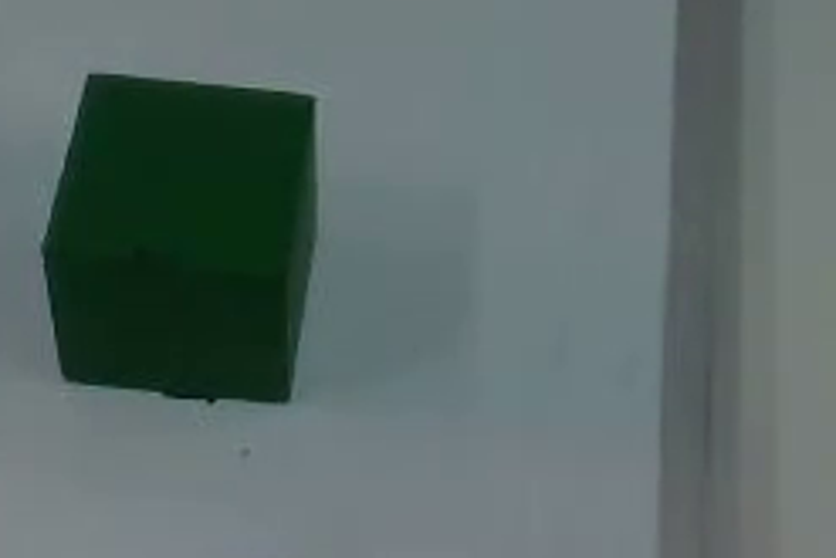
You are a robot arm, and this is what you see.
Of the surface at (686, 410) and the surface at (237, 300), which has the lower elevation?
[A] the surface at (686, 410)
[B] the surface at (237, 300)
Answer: [A]
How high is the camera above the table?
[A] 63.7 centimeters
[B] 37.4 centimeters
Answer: [B]
